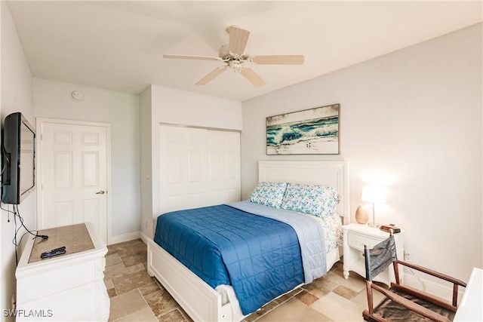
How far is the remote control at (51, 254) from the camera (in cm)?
161.4
